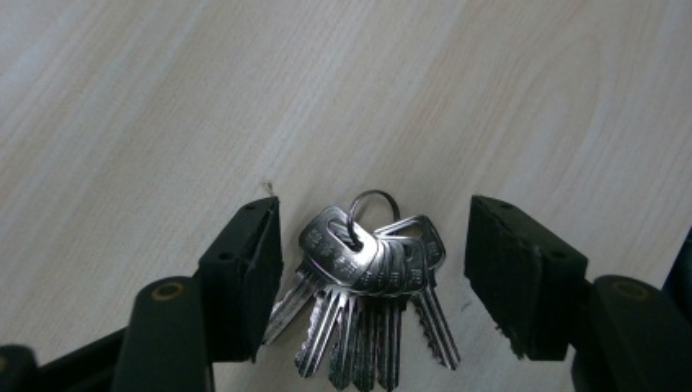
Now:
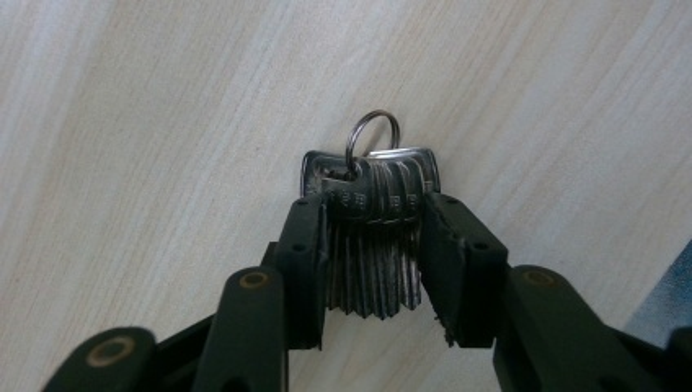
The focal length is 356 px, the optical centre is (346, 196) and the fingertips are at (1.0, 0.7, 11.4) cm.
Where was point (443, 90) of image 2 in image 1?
[439, 180]
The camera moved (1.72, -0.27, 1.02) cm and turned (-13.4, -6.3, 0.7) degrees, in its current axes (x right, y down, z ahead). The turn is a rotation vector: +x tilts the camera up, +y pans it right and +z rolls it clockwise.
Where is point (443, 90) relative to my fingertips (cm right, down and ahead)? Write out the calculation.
Same point in image 1: (439, 180)
Lens distortion: small
Corrected for the turn = (439, 180) rotated by (13.4, 6.3, -0.7) degrees = (486, 90)
Parallax in x = 486 − 443 = 43 px
Pixels from centre = 486 − 346 = 140 px
Depth = (focal length × move right − pixels from centre × move ahead) ÷ parallax = (356 × 1.72 − 140 × 1.02) ÷ 43 = (612.32 − 142.8) ÷ 43 = 469.52 ÷ 43 = 10.9 cm
Right of the camera = (x − centre x) × depth ÷ focal length = (443 − 346) × 10.9 ÷ 356 = 3.0 cm
Down from the camera = (y − centre y) × depth ÷ focal length = (90 − 196) × 10.9 ÷ 356 = -3.2 cm
Offset = (right, down, depth) − fingertips = (3.0, -3.2, 10.9) − (1.0, 0.7, 11.4) = (2.0, -3.9, -0.5) cm
If I closed now, would that point be between the fingertips? no
